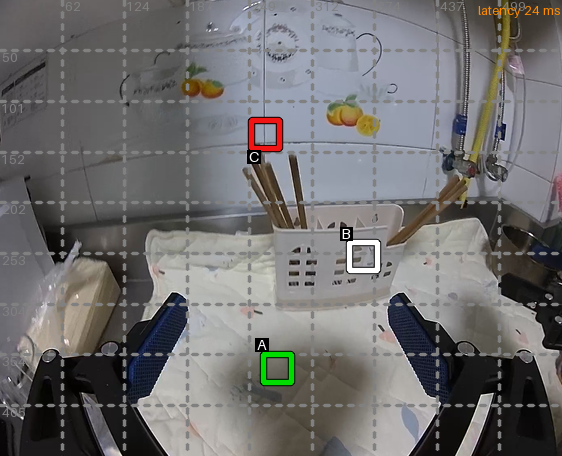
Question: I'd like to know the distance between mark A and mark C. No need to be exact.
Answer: Approx. 332 mm

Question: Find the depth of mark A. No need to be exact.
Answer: Approx. 274 mm

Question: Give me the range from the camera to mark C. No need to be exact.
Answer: Approx. 368 mm

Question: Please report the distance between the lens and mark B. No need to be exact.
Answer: Approx. 321 mm

